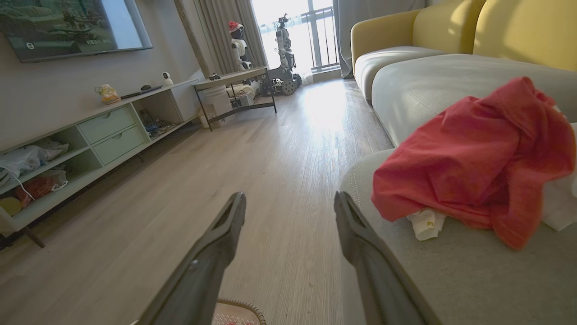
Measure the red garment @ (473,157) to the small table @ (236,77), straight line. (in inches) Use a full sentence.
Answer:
Between the red garment @ (473,157) and the small table @ (236,77), the distance is 80.5in.
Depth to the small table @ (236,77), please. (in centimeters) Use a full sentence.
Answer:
The z-distance from the camera to the small table @ (236,77) is 200.0cm.
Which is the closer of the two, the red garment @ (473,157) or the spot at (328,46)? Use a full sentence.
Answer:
Of the spot at (328,46) and the red garment @ (473,157), the one nearer the lens is the red garment @ (473,157).
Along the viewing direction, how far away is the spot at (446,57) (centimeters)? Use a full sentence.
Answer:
The spot at (446,57) lies at roughly 116.1cm from the camera.
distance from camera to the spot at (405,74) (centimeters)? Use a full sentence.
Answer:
The camera is separated from the spot at (405,74) by 104.9cm.
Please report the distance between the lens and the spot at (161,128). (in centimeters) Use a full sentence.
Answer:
The camera is separated from the spot at (161,128) by 204.5cm.
